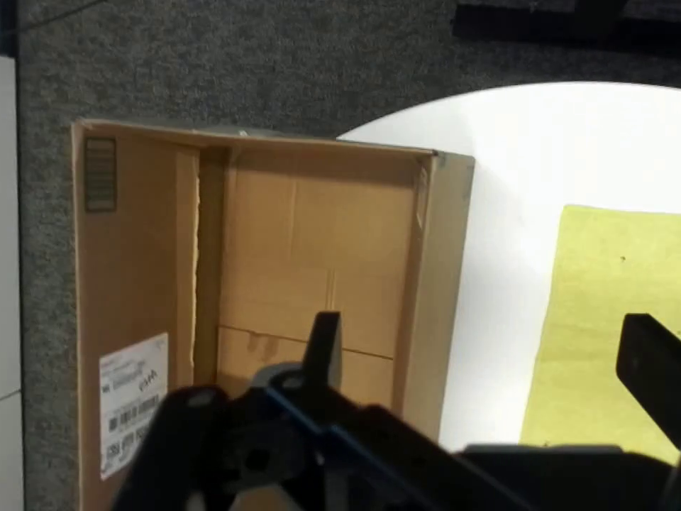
Between point (x=672, y=69) and point (x=267, y=308), what's the distance? (in centimetres) -> Point (x=672, y=69) and point (x=267, y=308) sit about 112.2 cm from each other.
Please tell me the depth of point (x=593, y=153) as seen from the camera. (in centimetres) -> The depth of point (x=593, y=153) is 59.9 cm.
Would you say point (x=350, y=25) or point (x=504, y=404) is farther from the camera? -> Of point (x=350, y=25) and point (x=504, y=404), the one sitting further away is point (x=350, y=25).
Tell me the distance from the viewpoint to point (x=672, y=69). (in centimetres) -> Point (x=672, y=69) is at a depth of 119.3 cm.
Tell me the distance from the viewpoint to point (x=174, y=192). (in centimetres) -> From the lens, point (x=174, y=192) is about 74.3 cm away.
